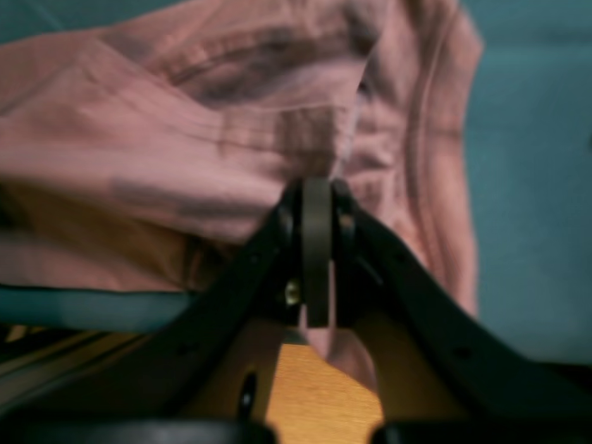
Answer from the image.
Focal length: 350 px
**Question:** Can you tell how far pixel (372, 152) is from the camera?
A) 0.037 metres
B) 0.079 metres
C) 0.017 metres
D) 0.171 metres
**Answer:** D) 0.171 metres

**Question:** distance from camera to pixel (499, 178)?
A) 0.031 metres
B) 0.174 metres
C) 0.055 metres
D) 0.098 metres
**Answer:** B) 0.174 metres

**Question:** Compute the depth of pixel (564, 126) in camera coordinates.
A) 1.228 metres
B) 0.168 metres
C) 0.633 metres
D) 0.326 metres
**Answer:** B) 0.168 metres

